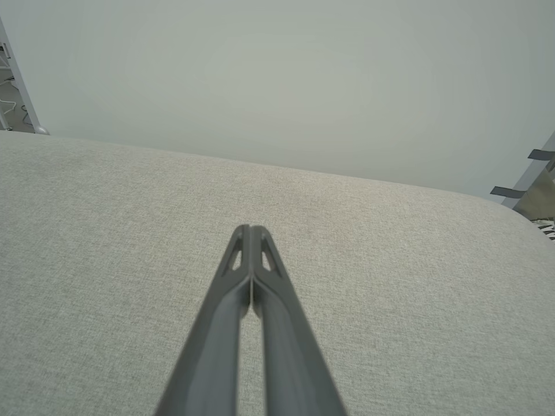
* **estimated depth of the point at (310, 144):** 64.0 cm
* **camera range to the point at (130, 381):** 18.2 cm
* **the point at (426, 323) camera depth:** 25.9 cm
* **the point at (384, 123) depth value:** 59.5 cm
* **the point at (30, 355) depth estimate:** 18.0 cm
